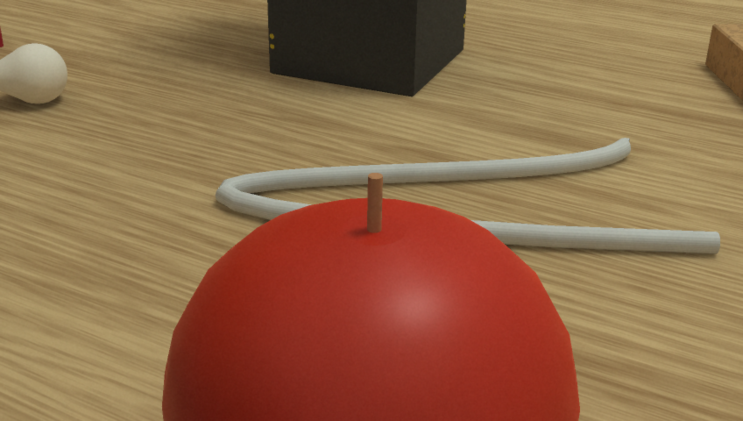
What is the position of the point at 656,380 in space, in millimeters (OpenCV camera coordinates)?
(73, 43, 242)

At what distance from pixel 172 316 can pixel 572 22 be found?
13.01 inches

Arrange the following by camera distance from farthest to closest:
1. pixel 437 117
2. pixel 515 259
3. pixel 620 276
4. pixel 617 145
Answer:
pixel 437 117 > pixel 617 145 > pixel 620 276 > pixel 515 259

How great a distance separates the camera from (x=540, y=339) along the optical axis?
6.21 inches

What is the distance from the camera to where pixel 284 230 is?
0.548 feet

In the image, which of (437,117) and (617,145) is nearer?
(617,145)

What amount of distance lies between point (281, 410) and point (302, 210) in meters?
0.043

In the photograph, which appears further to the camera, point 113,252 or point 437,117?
point 437,117

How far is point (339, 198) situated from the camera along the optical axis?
12.93 inches

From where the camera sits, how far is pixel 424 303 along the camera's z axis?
5.91 inches

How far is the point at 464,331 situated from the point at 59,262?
17.7cm

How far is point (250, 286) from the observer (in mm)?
157

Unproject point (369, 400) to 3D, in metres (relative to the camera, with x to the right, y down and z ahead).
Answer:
(0.000, 0.028, 0.142)

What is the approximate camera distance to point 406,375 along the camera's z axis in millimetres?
144

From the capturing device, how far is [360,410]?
142 mm

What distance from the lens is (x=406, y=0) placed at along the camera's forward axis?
15.59 inches

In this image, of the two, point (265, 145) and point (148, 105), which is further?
point (148, 105)

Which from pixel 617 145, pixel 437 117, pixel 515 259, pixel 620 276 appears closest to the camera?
pixel 515 259

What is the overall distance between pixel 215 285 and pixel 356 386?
0.035 metres

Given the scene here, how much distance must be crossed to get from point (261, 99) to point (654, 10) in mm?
256

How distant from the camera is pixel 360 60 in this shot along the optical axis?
41.6cm

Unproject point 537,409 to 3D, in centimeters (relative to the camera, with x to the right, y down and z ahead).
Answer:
(2.7, 3.2, 15.3)
